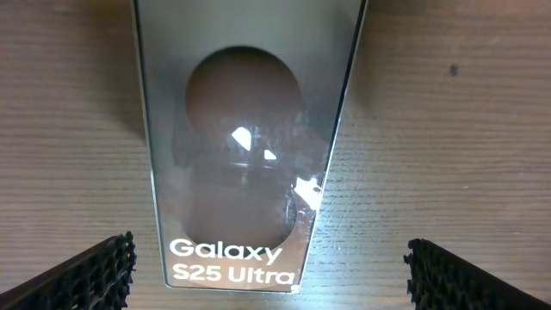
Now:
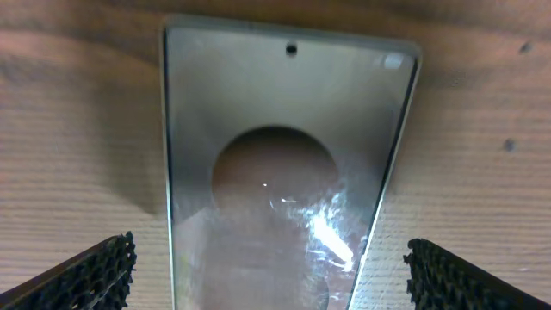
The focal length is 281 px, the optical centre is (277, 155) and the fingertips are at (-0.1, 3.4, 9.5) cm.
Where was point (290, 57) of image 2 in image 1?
out of view
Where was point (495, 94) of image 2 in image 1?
[442, 20]
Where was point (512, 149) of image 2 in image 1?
[457, 74]
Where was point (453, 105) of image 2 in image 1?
[405, 31]
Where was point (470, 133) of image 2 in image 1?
[420, 59]
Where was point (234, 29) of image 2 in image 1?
out of view
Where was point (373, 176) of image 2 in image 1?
[333, 98]
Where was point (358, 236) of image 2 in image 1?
[319, 154]
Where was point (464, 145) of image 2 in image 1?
[415, 71]
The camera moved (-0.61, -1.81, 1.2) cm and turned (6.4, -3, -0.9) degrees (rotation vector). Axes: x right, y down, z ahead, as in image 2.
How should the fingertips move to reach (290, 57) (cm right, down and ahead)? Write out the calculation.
Match in image 1: out of view, so can't triangulate
Depth by eye ≈ 9.2 cm
Right of the camera = (x − centre x) × depth ÷ focal length = (290 − 277) × 9.2 ÷ 281 = 0.4 cm
Down from the camera = (y − centre y) × depth ÷ focal length = (57 − 155) × 9.2 ÷ 281 = -3.2 cm
Offset = (right, down, depth) − fingertips = (0.4, -3.2, 9.2) − (-0.1, 3.4, 9.5) = (0.5, -6.6, -0.3) cm
Would closing now pinch that exact spot? no
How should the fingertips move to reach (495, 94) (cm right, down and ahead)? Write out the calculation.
Match in image 1: (442, 20)
Lens distortion: small
Corrected for the turn = (442, 20) rotated by (-6.4, 3, 0.9) degrees = (456, 56)
Parallax in x = 456 − 495 = -39 px
Pixels from centre = 456 − 277 = 179 px
Depth = (focal length × move right − pixels from centre × move ahead) ÷ parallax = (281 × (-0.61) − 179 × 1.2) ÷ (-39) = (-171.41 − 214.8) ÷ (-39) = -386.21 ÷ (-39) = 9.9 cm
Right of the camera = (x − centre x) × depth ÷ focal length = (495 − 277) × 9.9 ÷ 281 = 7.7 cm
Down from the camera = (y − centre y) × depth ÷ focal length = (94 − 155) × 9.9 ÷ 281 = -2.1 cm
Offset = (right, down, depth) − fingertips = (7.7, -2.1, 9.9) − (-0.1, 3.4, 9.5) = (7.8, -5.5, 0.4) cm
Would closing now pinch that exact spot? no
